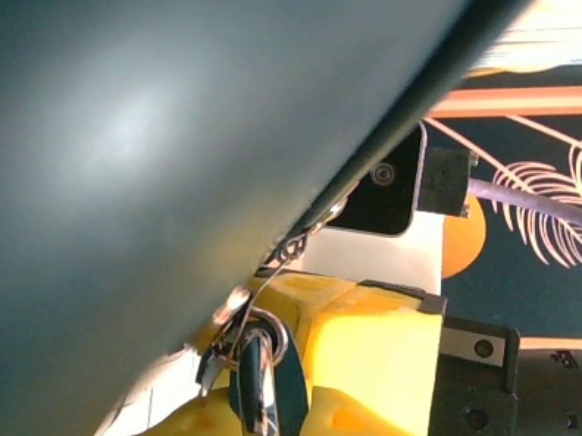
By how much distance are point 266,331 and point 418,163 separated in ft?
0.40

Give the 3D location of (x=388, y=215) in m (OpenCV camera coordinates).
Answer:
(0.033, -0.001, 0.197)

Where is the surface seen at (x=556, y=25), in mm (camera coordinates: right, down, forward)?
(370, -269, 819)

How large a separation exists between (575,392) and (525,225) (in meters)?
0.58

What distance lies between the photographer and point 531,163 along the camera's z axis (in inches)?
31.79

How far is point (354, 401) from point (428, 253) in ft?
0.43

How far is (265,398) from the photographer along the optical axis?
81mm

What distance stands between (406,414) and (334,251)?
3.78 inches

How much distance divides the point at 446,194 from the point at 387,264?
0.108 feet

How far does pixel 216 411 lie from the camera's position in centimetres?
8.2

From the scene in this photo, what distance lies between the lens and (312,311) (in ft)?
0.38

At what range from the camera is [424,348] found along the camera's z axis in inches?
5.06

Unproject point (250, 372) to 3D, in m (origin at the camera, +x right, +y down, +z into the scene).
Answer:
(-0.006, 0.022, 0.083)

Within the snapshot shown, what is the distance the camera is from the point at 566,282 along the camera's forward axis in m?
0.76

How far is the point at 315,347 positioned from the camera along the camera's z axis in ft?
0.37

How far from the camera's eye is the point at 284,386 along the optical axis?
0.09 m

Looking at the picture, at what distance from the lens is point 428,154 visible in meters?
0.20
